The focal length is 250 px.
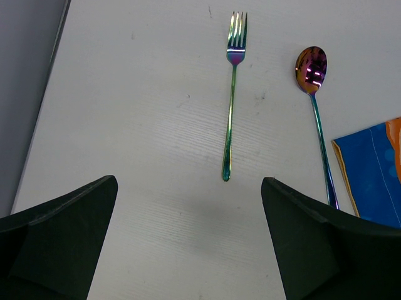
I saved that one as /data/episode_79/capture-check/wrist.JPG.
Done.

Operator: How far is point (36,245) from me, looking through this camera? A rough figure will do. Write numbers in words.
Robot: eight centimetres
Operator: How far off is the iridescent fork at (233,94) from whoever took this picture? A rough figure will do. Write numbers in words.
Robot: thirty-one centimetres
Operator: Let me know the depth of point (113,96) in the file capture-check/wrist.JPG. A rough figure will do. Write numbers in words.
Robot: thirty-three centimetres
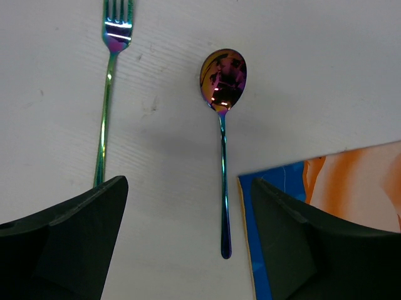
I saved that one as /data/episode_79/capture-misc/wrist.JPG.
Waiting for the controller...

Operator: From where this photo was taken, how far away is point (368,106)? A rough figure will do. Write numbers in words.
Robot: twenty-three centimetres
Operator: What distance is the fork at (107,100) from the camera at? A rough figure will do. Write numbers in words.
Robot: twenty-one centimetres
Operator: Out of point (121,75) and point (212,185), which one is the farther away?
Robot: point (212,185)
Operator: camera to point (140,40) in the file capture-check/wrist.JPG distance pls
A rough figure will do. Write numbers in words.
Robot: thirty-three centimetres
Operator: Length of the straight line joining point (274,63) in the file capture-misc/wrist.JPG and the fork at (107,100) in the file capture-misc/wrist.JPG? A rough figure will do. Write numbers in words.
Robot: fifteen centimetres
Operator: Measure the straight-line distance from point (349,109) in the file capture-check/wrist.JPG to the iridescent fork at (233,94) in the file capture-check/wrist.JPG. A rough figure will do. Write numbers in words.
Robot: fifteen centimetres
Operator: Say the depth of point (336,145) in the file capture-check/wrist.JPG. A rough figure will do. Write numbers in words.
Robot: thirty centimetres
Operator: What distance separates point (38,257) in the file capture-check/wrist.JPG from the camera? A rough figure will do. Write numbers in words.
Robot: eight centimetres
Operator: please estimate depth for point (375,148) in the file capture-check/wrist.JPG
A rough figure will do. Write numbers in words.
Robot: thirty centimetres
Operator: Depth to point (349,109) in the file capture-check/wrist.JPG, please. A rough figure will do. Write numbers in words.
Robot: thirty centimetres
